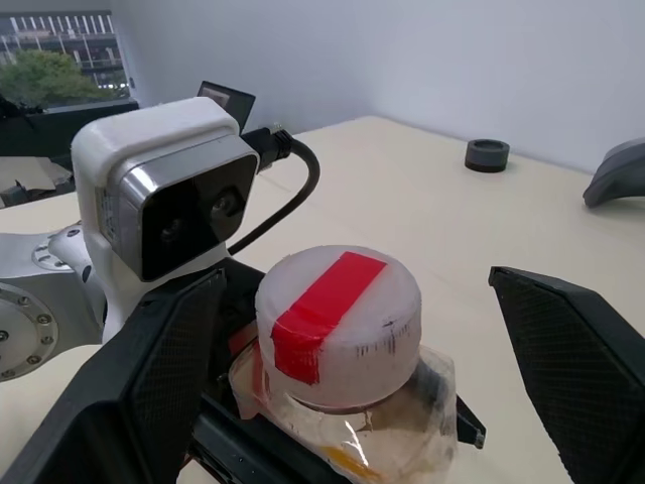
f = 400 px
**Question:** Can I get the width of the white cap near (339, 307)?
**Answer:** The white cap near (339, 307): about 38 millimeters.

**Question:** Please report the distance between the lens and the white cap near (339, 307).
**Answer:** I'd say 87 millimeters.

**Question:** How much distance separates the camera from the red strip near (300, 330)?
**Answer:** It's 83 millimeters away.

